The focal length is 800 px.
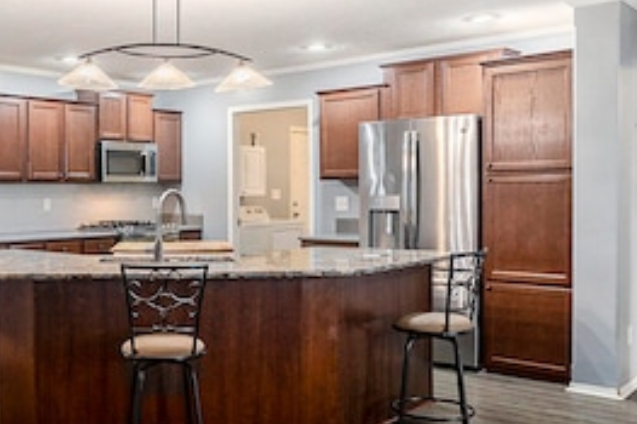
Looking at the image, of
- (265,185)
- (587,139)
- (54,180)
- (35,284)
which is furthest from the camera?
(265,185)

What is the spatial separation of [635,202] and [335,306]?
8.16ft

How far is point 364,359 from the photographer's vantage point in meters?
4.28

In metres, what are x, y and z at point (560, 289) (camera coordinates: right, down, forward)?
(1.50, 0.49, 5.65)

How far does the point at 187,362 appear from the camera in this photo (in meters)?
3.57

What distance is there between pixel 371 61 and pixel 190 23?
2193mm

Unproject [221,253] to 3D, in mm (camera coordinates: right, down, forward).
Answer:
(-567, 234, 4589)

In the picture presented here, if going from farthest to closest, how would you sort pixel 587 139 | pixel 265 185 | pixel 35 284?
pixel 265 185 → pixel 587 139 → pixel 35 284

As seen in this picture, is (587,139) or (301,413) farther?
(587,139)

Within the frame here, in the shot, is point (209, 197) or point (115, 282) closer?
point (115, 282)

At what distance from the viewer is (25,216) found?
7.09 m

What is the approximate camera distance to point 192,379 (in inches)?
142

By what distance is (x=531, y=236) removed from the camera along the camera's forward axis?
18.9 ft

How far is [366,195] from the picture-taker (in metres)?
6.48

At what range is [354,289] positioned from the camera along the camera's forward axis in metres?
4.14

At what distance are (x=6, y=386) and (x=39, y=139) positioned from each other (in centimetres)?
364

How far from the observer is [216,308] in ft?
12.8

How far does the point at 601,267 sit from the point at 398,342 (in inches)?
59.1

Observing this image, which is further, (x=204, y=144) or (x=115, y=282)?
(x=204, y=144)

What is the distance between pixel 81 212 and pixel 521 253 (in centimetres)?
414

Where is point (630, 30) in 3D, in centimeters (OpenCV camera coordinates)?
(190, -116, 552)

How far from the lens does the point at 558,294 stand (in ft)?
18.5

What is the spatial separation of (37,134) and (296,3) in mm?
3060
